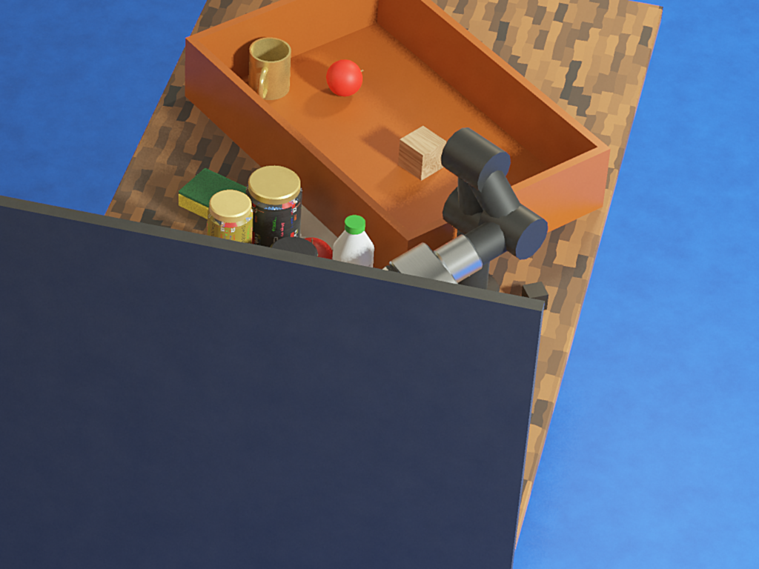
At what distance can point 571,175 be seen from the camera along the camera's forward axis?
4.603m

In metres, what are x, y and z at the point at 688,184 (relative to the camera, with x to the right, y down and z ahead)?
(0.604, -0.196, 5.744)

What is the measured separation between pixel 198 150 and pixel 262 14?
10.32 inches

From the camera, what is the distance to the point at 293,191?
4503mm

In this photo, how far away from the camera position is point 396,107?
486.4 cm

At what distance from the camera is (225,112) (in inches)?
187.63

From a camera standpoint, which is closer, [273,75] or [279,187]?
[279,187]

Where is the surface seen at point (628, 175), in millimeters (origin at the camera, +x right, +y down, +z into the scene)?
(487, -214, 5755)

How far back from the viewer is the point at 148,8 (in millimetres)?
6079

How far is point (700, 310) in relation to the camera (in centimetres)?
547.0

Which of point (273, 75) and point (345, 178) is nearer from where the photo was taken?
point (345, 178)

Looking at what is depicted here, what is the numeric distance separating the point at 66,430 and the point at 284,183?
2.114ft

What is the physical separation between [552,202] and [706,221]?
1.109 m

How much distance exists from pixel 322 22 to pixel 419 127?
321 mm

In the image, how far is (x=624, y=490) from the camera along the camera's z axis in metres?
5.114

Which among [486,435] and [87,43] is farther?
[87,43]

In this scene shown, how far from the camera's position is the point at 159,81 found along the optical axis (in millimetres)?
5900
